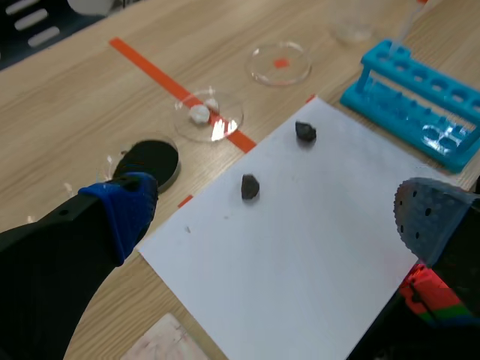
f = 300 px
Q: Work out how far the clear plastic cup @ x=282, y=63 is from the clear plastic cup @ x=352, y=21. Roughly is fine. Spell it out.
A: five inches
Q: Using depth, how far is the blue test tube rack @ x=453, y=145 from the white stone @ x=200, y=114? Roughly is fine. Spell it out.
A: twelve inches
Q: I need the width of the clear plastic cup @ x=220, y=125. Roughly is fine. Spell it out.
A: four inches
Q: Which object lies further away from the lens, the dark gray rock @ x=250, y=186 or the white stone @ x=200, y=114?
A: the white stone
